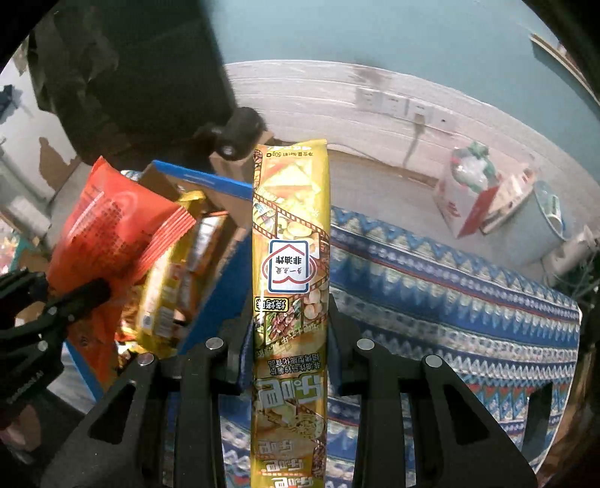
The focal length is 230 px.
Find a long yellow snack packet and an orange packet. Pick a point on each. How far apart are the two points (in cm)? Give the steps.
Long yellow snack packet: pixel (290, 210), depth ≈ 10.8 cm
Orange packet: pixel (119, 228), depth ≈ 11.5 cm
Offset in the image plane ≈ 10.6 cm
Depth offset = 11.5 - 10.8 = 0.7 cm
Distance = √(offset in the image plane² + depth offset²) = √(10.6² + 0.7²) = 10.6 cm
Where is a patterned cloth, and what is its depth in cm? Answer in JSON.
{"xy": [417, 295], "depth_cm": 26.6}
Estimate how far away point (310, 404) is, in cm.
8.5
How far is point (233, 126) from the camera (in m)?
0.78
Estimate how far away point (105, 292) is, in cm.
11.6
